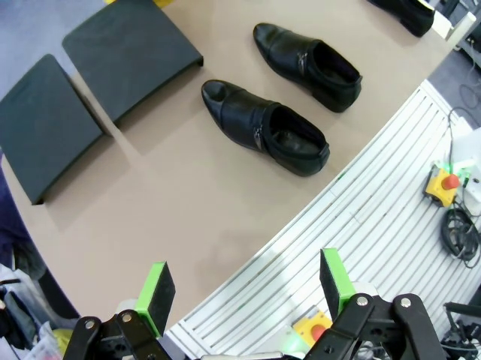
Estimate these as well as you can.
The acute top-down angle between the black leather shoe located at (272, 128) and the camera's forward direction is 52 degrees.
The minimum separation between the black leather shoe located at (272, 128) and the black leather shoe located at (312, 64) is 88 millimetres.
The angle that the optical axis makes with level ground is 79 degrees.
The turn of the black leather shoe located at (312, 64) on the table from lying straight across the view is 42 degrees.
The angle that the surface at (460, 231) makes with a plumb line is 79 degrees.
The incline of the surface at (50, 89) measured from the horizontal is 13 degrees.
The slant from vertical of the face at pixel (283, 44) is 57 degrees.
